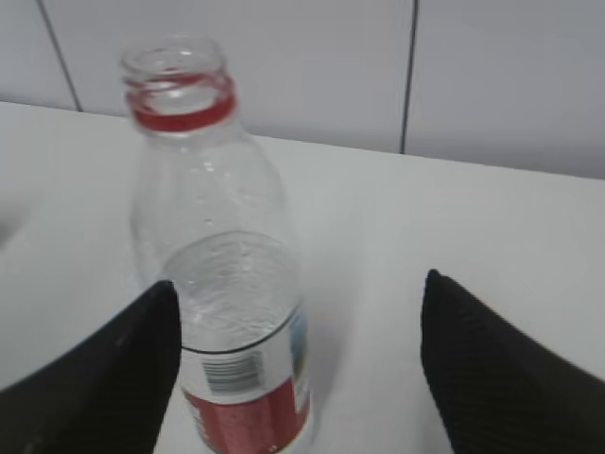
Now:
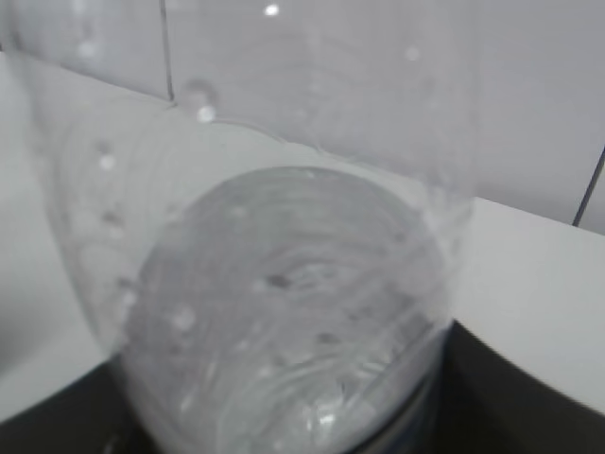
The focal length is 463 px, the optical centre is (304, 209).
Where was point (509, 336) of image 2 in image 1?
[359, 246]
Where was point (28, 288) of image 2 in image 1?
[44, 290]
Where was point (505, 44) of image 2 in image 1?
[336, 46]
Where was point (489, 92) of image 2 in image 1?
[333, 79]
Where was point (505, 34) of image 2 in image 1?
[334, 39]
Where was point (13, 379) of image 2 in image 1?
[64, 344]
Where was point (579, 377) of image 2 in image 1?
[397, 260]
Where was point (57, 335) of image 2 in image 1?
[80, 313]
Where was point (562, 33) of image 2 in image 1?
[370, 36]
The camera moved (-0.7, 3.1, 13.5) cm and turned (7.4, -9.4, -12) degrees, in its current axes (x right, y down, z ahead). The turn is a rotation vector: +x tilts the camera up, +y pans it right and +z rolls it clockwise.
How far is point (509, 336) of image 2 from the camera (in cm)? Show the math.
Match in image 1: (359, 246)
Lens distortion: small
With the camera's turn undone = (359, 246) rotated by (-7.4, 9.4, 12) degrees = (424, 329)
Disparity in x = 424 - 509 = -85 px
Pixels from centre = 424 - 304 = 120 px
Depth = (focal length * move right - pixels from centre * move ahead) / disparity = (463 * (-0.7) - 120 * 13.5) / (-85) = (-324.1 - 1620) / (-85) = -1944.1 / (-85) = 22.9 cm
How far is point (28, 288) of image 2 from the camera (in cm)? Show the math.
Match in image 1: (44, 290)
Lens distortion: small
With the camera's turn undone = (44, 290) rotated by (-7.4, 9.4, 12) degrees = (115, 298)
Disparity in x = 115 - 28 = 87 px
Pixels from centre = 115 - 304 = -189 px
Depth = (focal length * move right - pixels from centre * move ahead) / disparity = (463 * (-0.7) - (-189) * 13.5) / 87 = (-324.1 - (-2551.5)) / 87 = 2227.4 / 87 = 25.6 cm
